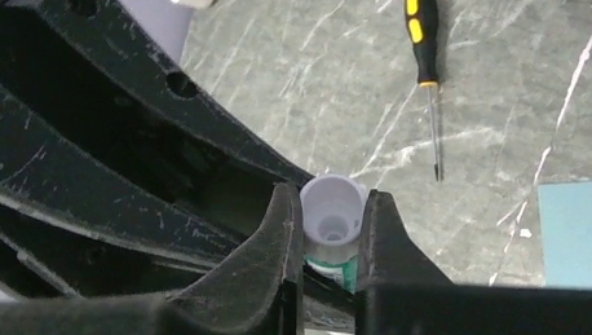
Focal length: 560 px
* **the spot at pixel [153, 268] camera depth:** 16.6 centimetres
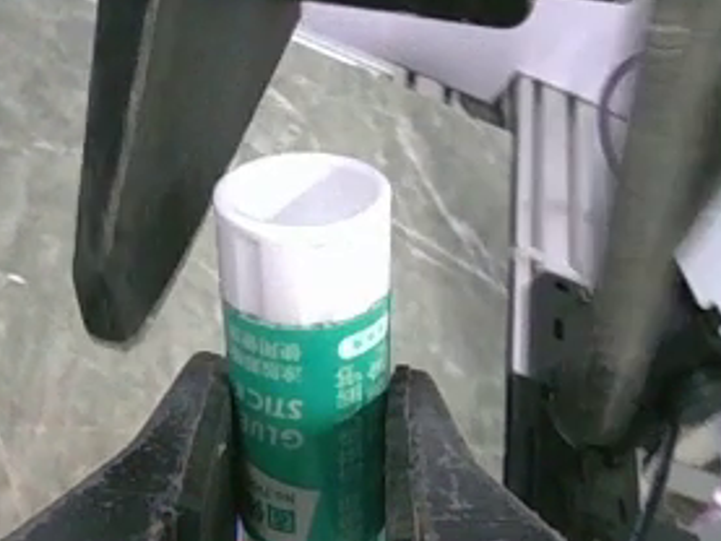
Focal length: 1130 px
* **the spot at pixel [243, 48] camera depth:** 14.7 centimetres
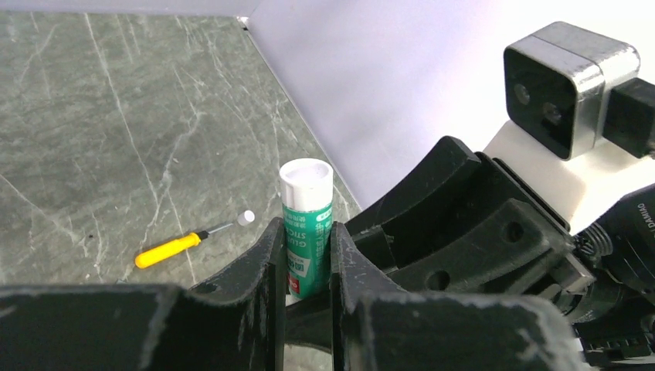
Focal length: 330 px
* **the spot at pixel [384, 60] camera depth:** 69.7 centimetres
